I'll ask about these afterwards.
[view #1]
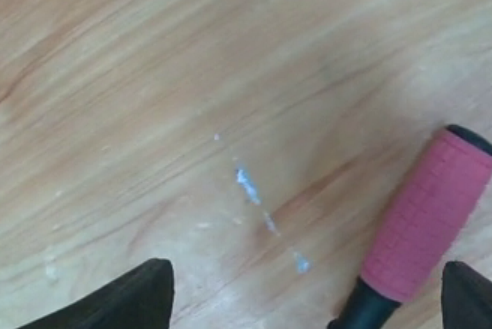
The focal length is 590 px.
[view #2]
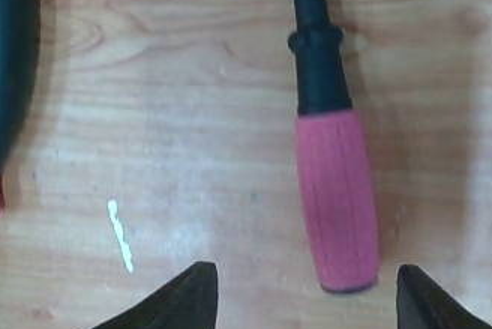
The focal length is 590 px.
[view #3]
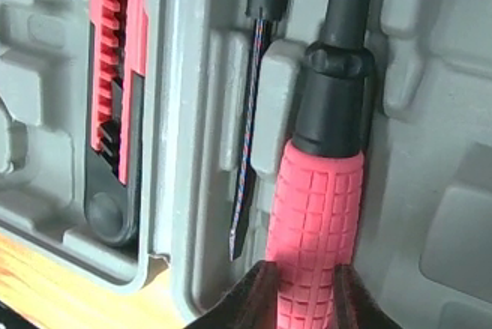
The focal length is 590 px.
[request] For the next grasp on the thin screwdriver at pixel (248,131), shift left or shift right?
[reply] left
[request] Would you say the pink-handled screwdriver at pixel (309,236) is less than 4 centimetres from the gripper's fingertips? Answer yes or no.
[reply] yes
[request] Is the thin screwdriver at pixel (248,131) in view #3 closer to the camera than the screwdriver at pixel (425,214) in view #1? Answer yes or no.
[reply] yes
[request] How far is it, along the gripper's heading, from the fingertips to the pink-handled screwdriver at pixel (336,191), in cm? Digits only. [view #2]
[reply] 3.1
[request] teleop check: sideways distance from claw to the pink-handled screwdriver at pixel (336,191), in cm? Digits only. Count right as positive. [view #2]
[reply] 0.8
